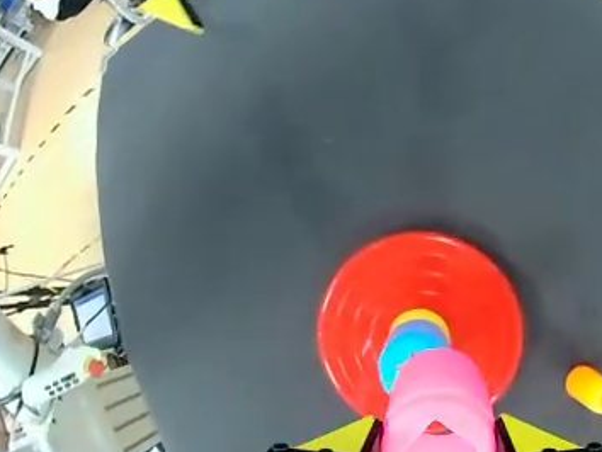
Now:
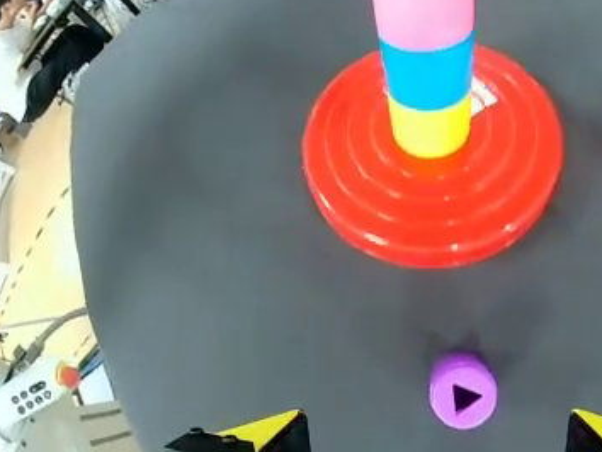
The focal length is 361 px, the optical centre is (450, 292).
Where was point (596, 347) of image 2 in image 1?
out of view
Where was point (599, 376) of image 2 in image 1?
out of view
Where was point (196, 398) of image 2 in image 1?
[225, 443]
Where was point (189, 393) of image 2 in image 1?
[219, 439]
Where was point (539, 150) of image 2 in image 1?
[495, 377]
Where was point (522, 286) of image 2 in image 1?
hidden
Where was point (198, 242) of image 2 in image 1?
[231, 343]
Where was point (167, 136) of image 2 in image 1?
[198, 220]
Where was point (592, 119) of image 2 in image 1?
[558, 336]
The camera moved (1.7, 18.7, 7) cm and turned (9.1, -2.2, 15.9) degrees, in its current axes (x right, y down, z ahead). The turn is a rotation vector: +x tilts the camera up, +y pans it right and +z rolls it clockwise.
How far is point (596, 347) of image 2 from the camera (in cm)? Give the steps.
In image 1: out of view, so can't triangulate
Depth ≈ 21.4 cm
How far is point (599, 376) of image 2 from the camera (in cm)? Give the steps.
In image 1: out of view, so can't triangulate
Depth ≈ 21.1 cm
